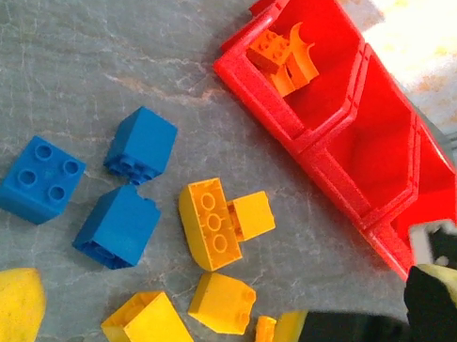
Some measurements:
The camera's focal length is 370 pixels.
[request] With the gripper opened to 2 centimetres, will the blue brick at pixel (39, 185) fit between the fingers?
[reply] no
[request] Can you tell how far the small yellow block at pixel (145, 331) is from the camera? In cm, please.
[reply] 21 centimetres
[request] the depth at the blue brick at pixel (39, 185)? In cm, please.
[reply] 19 centimetres
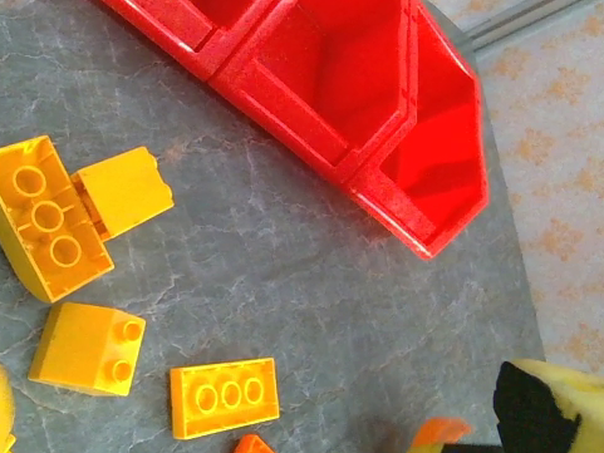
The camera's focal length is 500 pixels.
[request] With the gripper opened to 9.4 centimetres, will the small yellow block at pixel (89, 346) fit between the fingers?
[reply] yes
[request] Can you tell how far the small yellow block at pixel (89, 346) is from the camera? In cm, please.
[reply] 20 centimetres
